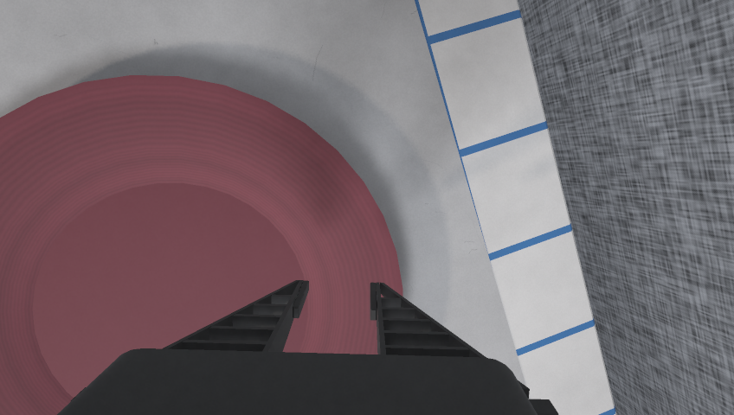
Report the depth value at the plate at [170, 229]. 20 centimeters
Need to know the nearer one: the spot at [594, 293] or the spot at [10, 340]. the spot at [10, 340]
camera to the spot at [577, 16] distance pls 60 centimeters
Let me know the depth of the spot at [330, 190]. 20 centimeters
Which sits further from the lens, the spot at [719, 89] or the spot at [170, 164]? the spot at [719, 89]
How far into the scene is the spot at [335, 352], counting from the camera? 21 centimeters
